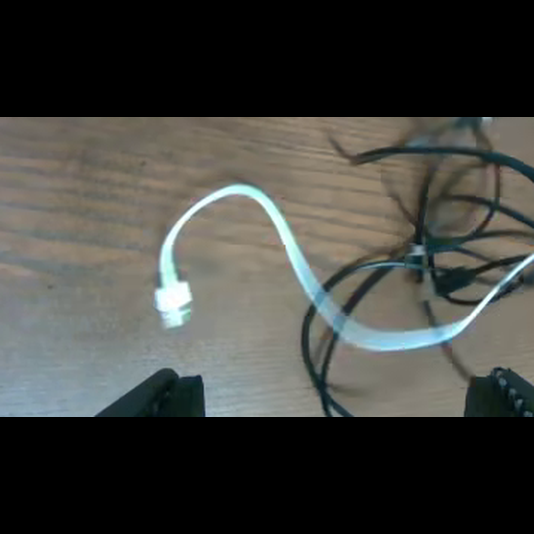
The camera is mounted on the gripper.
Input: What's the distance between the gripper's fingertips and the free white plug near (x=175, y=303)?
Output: 23.5 centimeters
